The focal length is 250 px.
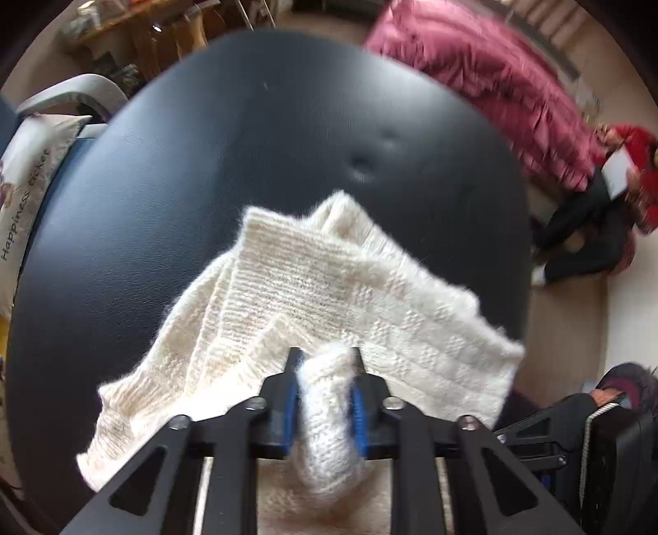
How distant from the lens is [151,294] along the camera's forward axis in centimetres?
16.6

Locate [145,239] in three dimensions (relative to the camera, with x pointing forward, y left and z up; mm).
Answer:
(172, 149, 40)

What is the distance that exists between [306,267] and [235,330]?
2.06 inches

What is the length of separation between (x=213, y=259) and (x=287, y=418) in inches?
5.62

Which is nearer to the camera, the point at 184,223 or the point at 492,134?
the point at 184,223

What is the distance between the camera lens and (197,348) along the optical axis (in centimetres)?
13.0

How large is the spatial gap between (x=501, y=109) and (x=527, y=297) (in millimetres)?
641

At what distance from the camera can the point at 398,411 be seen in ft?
0.238

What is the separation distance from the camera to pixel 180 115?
7.75 inches

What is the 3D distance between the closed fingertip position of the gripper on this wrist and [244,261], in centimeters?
6.7

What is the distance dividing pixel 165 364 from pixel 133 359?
64 mm

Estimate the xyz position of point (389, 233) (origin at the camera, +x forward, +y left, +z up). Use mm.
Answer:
(209, -56, 46)

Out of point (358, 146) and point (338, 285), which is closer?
point (338, 285)

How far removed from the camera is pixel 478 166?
0.253m

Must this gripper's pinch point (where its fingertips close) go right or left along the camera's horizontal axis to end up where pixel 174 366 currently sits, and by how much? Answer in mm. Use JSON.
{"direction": "left", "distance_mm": 88}

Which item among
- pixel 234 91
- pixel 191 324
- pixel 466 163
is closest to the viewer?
pixel 191 324

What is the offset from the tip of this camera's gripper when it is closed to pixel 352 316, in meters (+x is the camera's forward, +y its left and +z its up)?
(0.012, -0.017, 0.018)

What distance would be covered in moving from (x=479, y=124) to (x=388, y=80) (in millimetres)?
159

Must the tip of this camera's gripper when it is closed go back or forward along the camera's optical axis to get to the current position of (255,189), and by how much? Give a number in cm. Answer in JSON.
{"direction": "forward", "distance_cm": 6.5}

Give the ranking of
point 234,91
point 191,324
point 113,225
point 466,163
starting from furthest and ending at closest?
point 466,163 > point 234,91 > point 113,225 > point 191,324

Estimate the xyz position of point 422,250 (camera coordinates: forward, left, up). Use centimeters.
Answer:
(21.2, -8.8, 3.3)

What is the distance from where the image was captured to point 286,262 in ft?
0.457

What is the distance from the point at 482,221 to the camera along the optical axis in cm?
23.5

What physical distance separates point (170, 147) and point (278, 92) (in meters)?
0.134

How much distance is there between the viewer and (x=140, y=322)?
160 millimetres

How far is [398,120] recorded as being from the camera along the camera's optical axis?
0.241 m

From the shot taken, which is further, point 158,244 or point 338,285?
point 158,244
